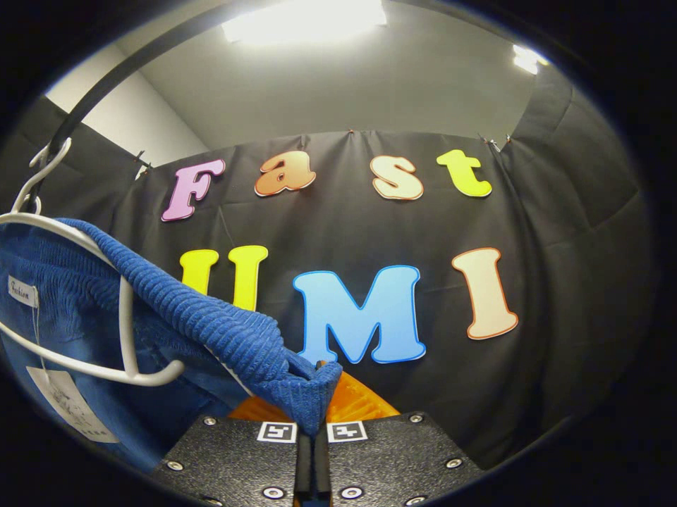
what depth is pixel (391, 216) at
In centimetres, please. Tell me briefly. The range from the camera to pixel (391, 216) is 66.5 cm.
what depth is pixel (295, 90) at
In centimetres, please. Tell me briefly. The range from the camera to pixel (295, 90) is 160.4 cm.
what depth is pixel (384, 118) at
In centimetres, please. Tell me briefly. The range from the camera to pixel (384, 118) is 192.5 cm.
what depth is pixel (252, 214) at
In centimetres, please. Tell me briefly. The range from the camera to pixel (252, 214) is 70.5 cm.
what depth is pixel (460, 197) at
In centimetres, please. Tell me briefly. The range from the camera to pixel (460, 197) is 67.6 cm.
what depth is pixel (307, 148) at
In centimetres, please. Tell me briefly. The range from the camera to pixel (307, 148) is 80.8 cm.
